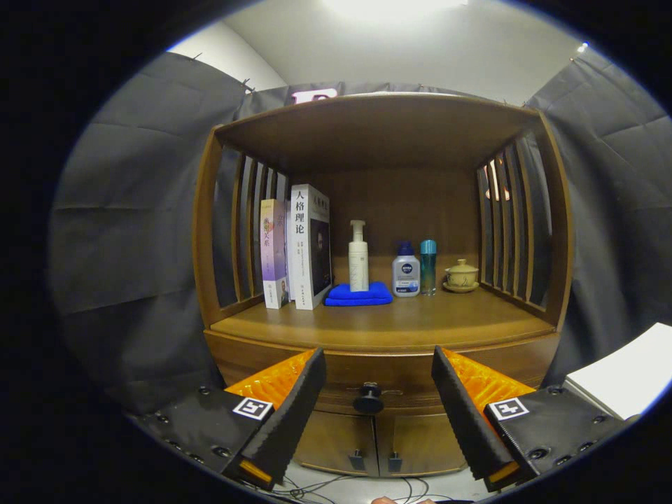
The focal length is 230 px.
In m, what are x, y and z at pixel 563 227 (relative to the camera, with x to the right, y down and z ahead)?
(0.292, -0.043, 0.188)

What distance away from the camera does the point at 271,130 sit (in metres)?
0.348

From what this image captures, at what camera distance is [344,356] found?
0.826 feet

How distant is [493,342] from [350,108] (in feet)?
1.417

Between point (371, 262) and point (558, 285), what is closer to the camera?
point (558, 285)

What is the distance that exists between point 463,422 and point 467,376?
1.41 inches

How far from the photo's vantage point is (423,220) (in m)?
0.556

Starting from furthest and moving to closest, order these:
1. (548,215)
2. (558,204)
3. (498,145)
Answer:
(548,215) > (498,145) > (558,204)

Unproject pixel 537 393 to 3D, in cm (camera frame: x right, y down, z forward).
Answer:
(7.8, 6.8, 4.7)

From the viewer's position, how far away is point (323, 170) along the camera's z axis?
59.3cm

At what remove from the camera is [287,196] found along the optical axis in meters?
0.630

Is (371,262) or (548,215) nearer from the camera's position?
(371,262)

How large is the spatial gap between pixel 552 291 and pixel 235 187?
0.584 meters

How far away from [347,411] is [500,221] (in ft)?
1.641

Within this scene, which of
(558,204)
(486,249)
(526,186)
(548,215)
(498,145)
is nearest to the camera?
(558,204)

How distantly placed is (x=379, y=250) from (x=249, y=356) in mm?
424

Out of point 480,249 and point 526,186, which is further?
point 480,249

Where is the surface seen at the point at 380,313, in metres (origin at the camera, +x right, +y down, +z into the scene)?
(0.074, 0.123, 0.378)

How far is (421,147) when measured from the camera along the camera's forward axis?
1.363 feet

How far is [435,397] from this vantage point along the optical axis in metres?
0.225

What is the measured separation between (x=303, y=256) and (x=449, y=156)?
41.0cm

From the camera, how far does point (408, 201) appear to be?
56.5 cm

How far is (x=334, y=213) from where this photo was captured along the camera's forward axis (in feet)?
2.011
